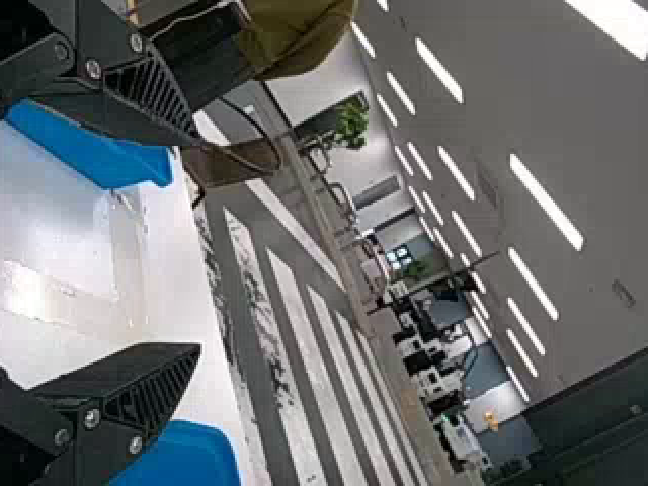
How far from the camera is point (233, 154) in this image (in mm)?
2054

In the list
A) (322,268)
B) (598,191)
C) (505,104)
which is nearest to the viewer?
(598,191)

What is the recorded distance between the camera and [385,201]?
8.084 m

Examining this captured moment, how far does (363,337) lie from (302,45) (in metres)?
5.326

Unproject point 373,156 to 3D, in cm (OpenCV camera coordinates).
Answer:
(90.8, -155.9, 791.1)

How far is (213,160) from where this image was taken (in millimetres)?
2067

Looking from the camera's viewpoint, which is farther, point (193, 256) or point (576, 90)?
point (576, 90)

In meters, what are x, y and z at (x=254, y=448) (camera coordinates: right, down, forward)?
(-0.334, 0.995, 2.149)

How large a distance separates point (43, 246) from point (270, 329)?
110.82 inches

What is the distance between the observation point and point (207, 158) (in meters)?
2.057

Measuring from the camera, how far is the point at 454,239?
25.795ft

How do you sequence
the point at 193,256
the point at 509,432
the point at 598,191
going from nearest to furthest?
the point at 193,256, the point at 598,191, the point at 509,432

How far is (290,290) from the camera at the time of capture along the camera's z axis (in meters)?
4.156

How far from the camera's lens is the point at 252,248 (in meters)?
3.708

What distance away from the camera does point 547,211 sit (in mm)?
4490

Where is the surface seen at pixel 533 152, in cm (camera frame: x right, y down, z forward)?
(208.3, -89.7, 422.7)

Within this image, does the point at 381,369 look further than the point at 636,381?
Yes

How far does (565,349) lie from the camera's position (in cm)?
635.3

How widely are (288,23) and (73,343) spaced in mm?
1673

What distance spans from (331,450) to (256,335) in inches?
40.03

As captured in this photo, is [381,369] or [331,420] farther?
[381,369]

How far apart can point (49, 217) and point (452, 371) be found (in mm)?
10243

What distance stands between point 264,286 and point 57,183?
3045mm
